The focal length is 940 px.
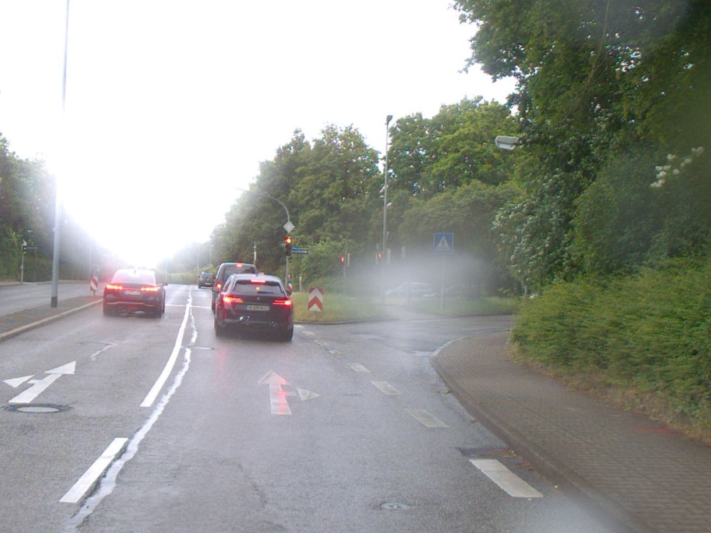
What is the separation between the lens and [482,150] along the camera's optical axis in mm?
66996

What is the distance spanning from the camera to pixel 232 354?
1818 cm

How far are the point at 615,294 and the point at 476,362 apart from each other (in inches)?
186

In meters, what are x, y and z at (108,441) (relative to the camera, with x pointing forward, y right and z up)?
(8.66, -2.31, -1.56)

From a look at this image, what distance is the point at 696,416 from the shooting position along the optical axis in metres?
9.68

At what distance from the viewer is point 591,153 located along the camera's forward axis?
1841 cm

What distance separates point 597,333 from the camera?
13.6m

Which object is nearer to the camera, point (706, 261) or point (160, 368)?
point (706, 261)

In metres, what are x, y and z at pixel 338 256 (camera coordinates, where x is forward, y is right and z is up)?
(74.08, -1.41, 0.77)

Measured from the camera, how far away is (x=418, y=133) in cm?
7480

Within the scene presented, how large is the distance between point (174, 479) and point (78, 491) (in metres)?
0.81

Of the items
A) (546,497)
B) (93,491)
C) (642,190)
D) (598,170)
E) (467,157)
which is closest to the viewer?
(93,491)

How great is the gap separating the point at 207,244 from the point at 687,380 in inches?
551

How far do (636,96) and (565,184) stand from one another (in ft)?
20.2

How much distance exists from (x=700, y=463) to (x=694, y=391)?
230 cm

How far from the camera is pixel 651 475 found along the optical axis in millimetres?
7208

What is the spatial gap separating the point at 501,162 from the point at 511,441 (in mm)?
58551

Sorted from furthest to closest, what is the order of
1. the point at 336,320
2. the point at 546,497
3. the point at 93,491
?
1. the point at 336,320
2. the point at 546,497
3. the point at 93,491

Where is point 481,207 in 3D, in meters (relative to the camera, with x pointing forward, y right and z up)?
(42.30, 5.59, 2.51)

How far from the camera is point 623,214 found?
50.2 feet

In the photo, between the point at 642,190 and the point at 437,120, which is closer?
the point at 642,190

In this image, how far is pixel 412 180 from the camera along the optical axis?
7622 centimetres

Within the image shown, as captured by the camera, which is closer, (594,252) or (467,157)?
(594,252)
